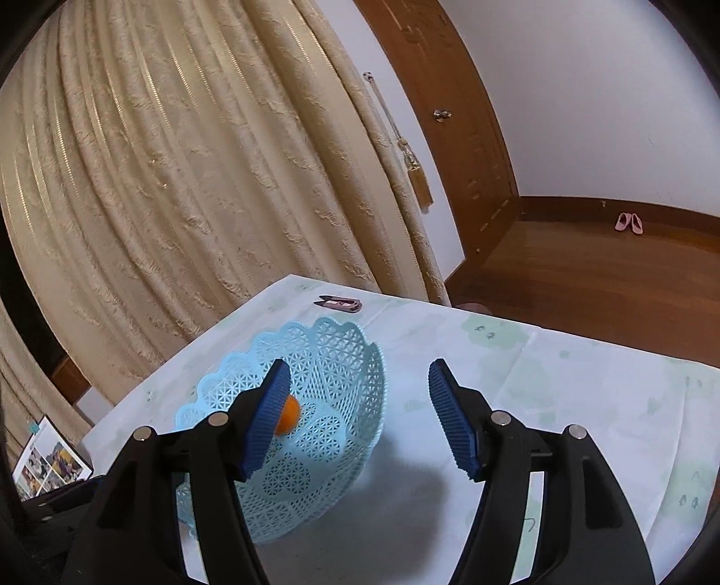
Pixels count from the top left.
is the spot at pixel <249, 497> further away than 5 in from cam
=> yes
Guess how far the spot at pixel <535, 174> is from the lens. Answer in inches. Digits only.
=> 65.4
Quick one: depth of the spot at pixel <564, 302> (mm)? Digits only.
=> 1089
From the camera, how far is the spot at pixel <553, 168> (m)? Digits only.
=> 1.514
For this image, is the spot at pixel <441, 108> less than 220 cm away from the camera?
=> yes
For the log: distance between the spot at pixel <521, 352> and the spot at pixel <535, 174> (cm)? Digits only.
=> 216.0
